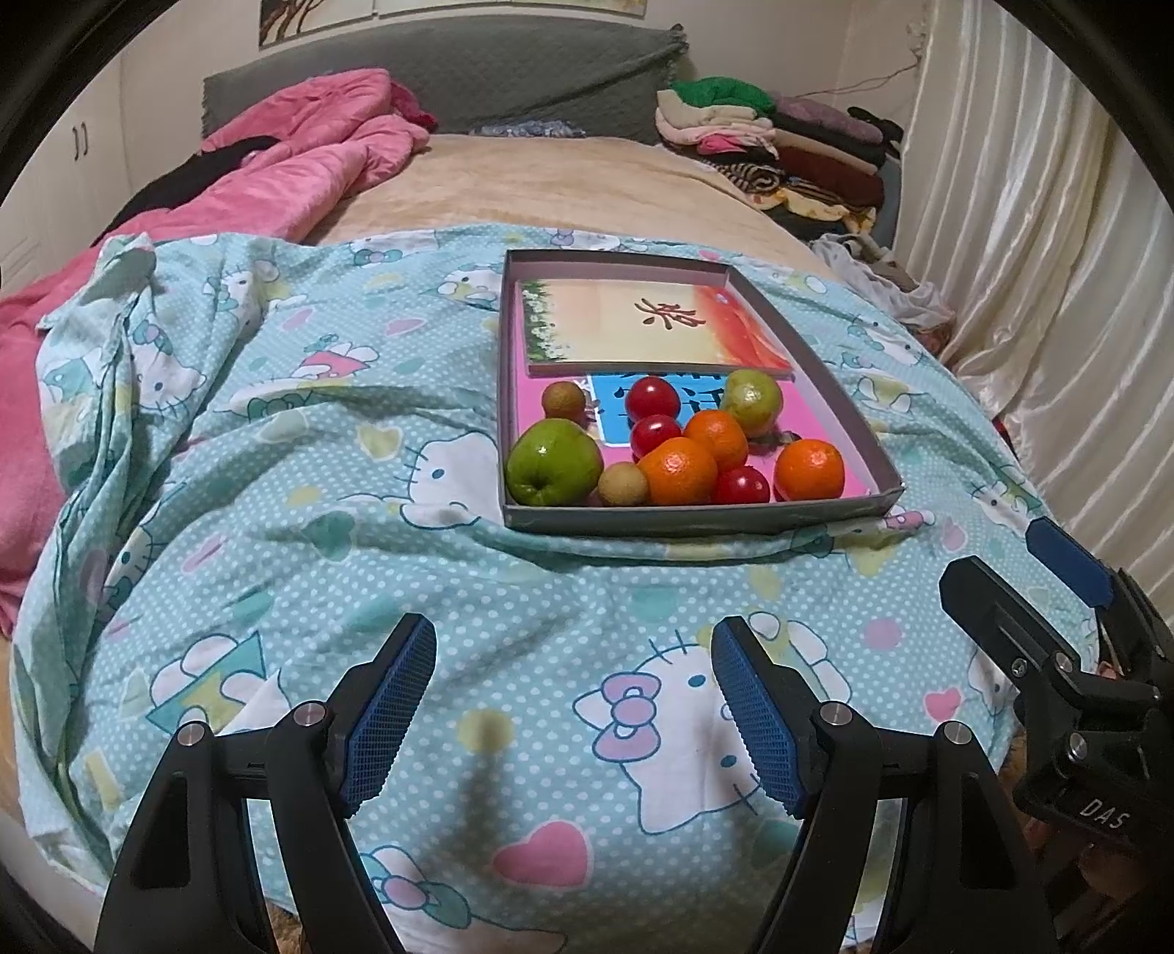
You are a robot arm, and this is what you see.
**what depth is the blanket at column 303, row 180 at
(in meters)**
Maybe 0.450 meters.

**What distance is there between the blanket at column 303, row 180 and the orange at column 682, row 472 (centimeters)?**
69.5 centimeters or so.

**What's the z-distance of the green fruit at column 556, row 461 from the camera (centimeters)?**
I'd say 18.7 centimeters.

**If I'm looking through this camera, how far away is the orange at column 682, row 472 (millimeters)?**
Around 200 millimeters.

